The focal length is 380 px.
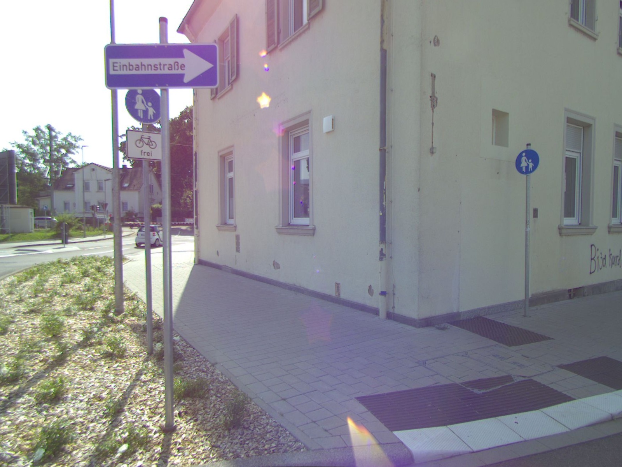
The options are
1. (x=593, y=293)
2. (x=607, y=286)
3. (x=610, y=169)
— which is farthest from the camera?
(x=610, y=169)

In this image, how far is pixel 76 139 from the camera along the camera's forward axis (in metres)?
74.6

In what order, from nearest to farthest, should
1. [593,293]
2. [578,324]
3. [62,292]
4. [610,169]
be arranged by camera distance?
1. [578,324]
2. [62,292]
3. [593,293]
4. [610,169]

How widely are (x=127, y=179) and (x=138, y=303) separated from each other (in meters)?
65.0

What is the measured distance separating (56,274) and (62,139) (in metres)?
75.8

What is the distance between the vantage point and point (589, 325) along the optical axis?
5841mm

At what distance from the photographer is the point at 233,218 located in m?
11.4

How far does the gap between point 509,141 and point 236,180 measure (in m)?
7.17

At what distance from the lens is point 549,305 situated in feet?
23.1

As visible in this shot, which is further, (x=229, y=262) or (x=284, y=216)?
(x=229, y=262)

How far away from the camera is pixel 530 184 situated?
7095 millimetres

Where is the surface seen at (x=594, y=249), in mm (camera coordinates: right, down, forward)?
(6602, 364, 8950)

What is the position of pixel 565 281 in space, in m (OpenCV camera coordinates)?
(5.43, 0.98, 8.19)

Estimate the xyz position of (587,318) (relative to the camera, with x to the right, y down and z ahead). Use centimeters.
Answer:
(458, 135, 635)

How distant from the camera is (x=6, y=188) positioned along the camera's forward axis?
98.8 ft

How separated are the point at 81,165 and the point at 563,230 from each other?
70.9 meters

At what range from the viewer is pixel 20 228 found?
112 ft

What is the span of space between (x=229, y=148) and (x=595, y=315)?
9546mm

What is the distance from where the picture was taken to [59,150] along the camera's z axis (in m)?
71.2

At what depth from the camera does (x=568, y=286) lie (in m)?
8.70

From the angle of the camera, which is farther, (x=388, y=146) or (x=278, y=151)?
(x=278, y=151)

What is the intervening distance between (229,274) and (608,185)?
33.8 feet

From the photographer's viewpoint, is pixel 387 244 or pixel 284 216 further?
pixel 284 216
